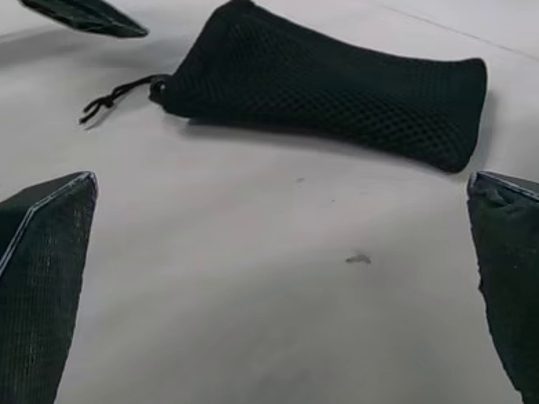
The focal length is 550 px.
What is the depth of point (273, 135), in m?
0.276
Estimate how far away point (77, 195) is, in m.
0.093
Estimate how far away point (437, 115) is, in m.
0.248
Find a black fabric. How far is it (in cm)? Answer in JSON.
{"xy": [257, 71], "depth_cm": 27.8}
